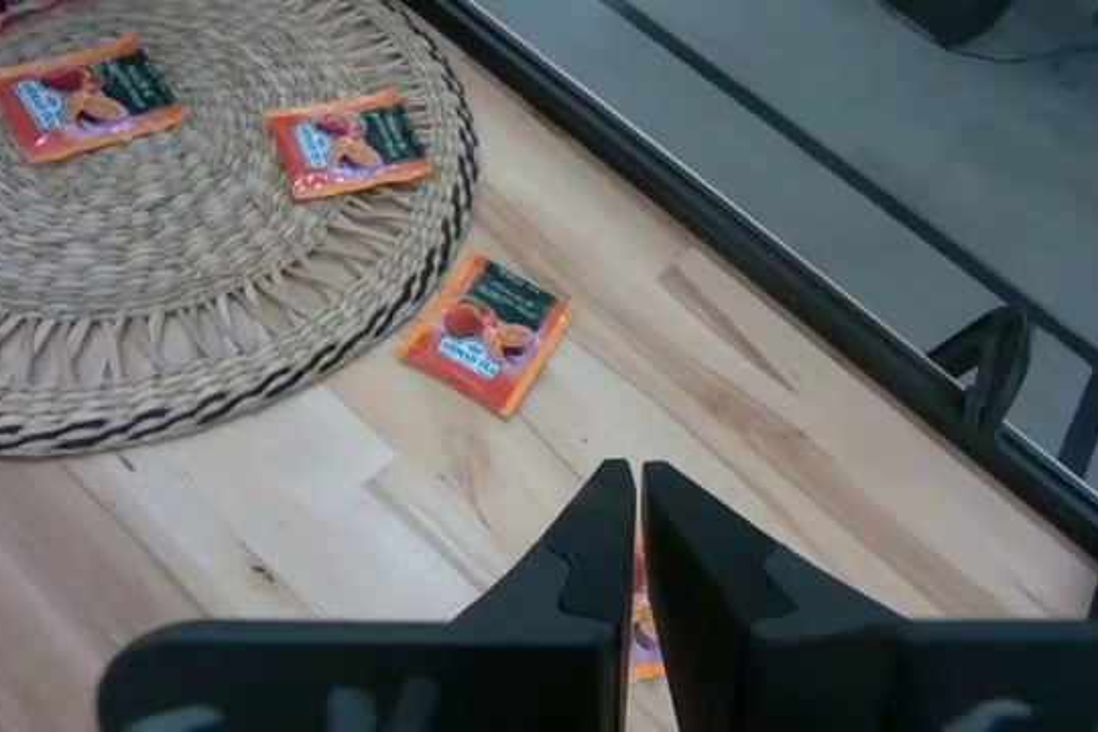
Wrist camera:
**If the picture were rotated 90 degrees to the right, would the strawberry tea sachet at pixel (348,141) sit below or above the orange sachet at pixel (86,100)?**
below

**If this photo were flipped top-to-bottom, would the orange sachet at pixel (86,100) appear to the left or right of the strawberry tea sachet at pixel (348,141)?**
left

